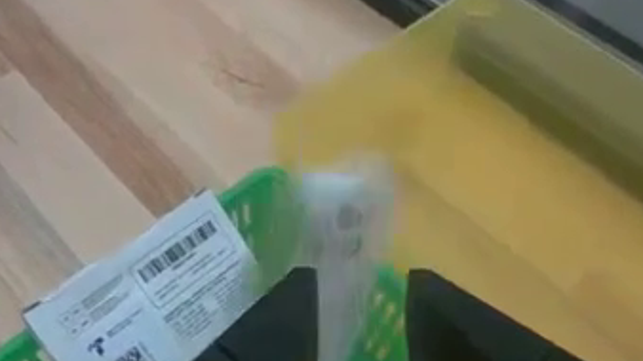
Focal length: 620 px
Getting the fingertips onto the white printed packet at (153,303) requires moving 6.9 cm to the left, 7.0 cm down and 11.0 cm forward.
